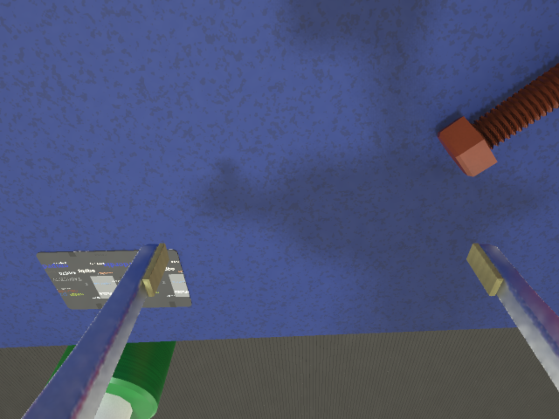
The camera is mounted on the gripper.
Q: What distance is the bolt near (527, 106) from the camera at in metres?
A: 0.138
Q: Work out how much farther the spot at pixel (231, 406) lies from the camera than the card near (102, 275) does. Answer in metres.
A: 2.058
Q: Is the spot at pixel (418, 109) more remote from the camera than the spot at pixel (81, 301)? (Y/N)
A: N
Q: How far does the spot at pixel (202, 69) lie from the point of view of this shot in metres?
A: 0.148
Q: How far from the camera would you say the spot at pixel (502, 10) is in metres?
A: 0.133
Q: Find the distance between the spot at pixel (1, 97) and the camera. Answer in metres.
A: 0.156
